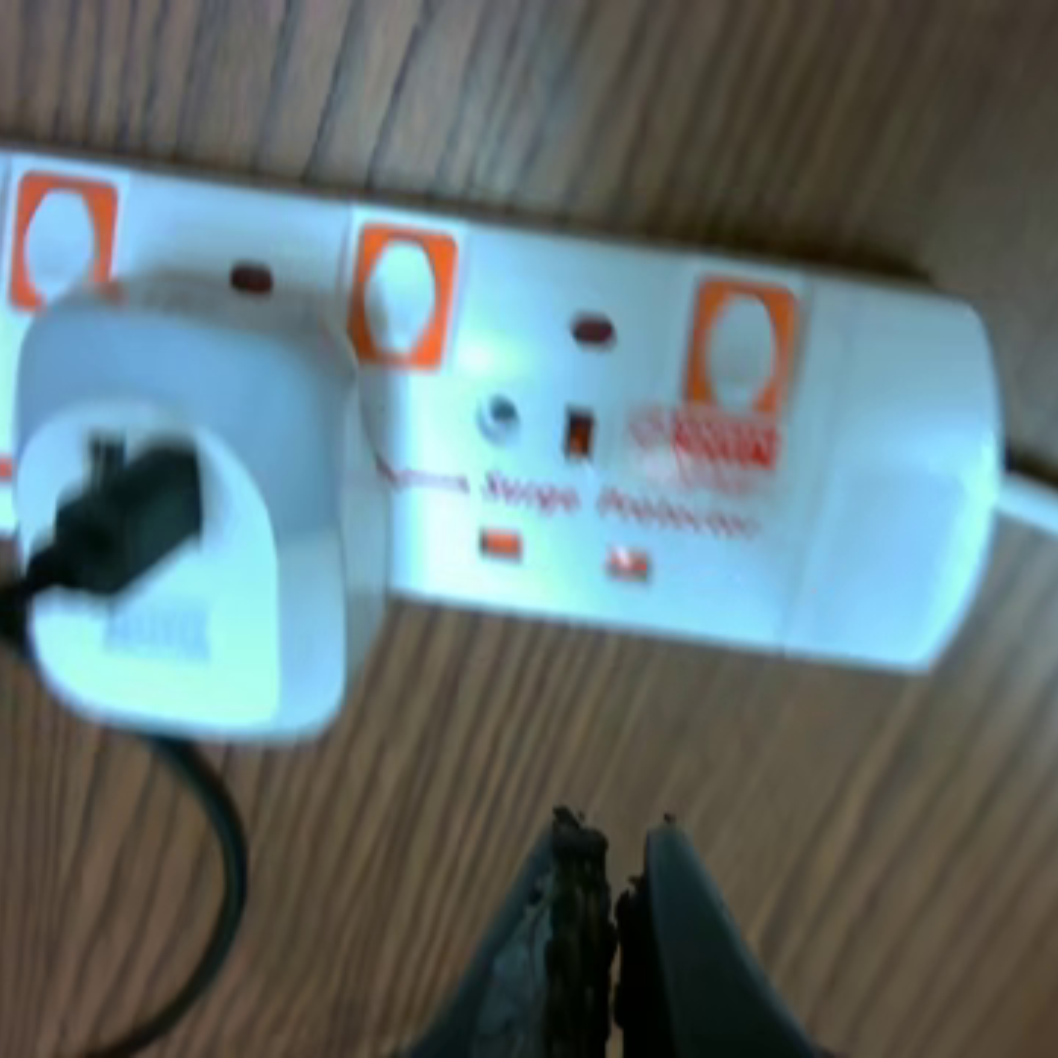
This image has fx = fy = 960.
Question: Grasp planning: width of the black plug? Use centimeters.
Answer: ~1.1 cm.

Question: Find the distance between the white adapter at (166, 362) and the black plug at (127, 518). Use centimeters.
Answer: ~2.4 cm.

Question: Find the distance between the black plug and the camera. Use centimeters.
Answer: ~11.4 cm.

